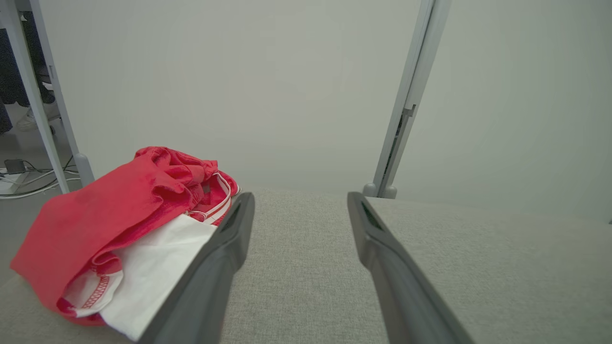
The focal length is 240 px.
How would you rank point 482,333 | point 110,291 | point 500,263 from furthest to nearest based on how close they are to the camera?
1. point 500,263
2. point 482,333
3. point 110,291

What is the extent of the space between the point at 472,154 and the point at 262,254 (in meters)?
0.744

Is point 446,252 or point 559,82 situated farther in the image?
point 559,82

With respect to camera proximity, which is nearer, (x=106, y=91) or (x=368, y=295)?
(x=368, y=295)

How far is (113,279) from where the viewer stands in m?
0.167

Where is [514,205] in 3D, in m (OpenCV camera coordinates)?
(0.744, 0.151, 0.810)

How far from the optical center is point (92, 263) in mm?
154

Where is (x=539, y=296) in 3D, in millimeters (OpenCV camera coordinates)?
(264, 151, 249)

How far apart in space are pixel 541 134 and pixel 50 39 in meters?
1.426

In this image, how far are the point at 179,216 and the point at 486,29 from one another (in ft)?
2.554

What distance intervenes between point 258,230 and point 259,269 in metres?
0.066

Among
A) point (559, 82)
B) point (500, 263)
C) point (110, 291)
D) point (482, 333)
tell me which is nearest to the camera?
point (110, 291)

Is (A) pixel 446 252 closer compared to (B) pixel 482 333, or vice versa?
(B) pixel 482 333

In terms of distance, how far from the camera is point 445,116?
2.217ft

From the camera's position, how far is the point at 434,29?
0.577m

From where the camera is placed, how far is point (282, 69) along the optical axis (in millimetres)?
625

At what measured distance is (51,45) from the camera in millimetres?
592

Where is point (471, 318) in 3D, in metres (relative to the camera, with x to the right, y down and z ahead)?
(0.159, 0.150, 0.217)

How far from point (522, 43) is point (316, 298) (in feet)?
2.619

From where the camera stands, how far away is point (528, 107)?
0.659 m

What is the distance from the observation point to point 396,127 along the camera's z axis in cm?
69.2

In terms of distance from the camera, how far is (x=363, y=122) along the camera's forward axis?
2.253 feet

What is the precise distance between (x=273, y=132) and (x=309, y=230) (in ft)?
1.419
